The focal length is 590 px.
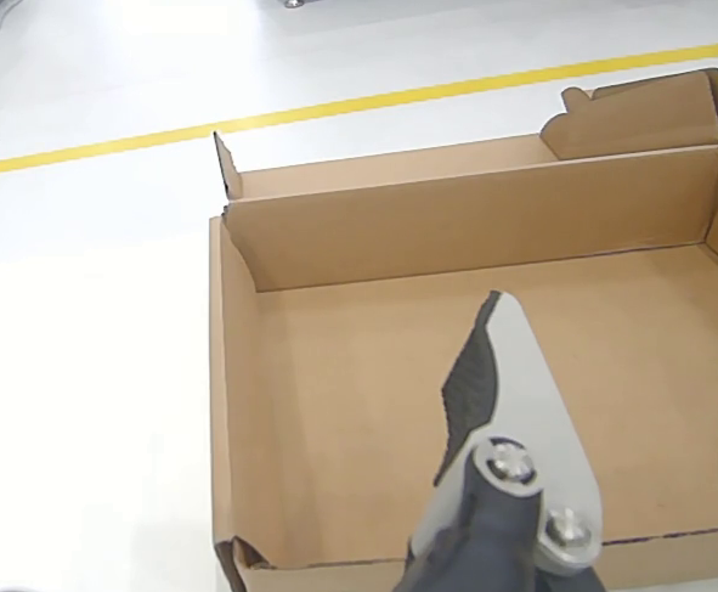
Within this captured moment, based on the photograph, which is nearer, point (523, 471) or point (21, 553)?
point (523, 471)

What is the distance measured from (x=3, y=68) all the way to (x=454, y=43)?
2112 millimetres

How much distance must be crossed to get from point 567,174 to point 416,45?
2291mm

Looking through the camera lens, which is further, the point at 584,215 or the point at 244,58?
the point at 244,58

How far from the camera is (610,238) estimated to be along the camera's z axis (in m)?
0.43

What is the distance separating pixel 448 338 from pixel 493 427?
0.27 metres

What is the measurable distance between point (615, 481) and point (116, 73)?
264.1cm

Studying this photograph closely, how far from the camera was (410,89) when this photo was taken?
222.7cm

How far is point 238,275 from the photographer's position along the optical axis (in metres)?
0.35

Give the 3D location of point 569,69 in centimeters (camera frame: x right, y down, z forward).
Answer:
(73.8, -81.3, 231.3)

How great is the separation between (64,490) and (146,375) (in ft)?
0.28

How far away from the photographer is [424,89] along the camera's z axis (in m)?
2.22

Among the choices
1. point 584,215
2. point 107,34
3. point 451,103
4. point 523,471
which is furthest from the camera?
point 107,34

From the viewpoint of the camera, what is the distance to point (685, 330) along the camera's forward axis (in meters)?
0.38

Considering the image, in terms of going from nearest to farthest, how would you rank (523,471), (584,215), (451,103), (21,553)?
1. (523,471)
2. (21,553)
3. (584,215)
4. (451,103)

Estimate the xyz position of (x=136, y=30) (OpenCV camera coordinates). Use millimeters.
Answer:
(-1089, -1361, 2731)

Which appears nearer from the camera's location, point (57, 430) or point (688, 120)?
point (57, 430)

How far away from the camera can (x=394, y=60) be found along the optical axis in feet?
7.86

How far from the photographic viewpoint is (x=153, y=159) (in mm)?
1899

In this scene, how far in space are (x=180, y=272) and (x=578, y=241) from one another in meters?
0.27

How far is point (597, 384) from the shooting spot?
35.0 centimetres

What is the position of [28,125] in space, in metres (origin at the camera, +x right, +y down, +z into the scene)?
(-1.313, -0.699, 2.091)

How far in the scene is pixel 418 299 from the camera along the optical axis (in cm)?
39.6
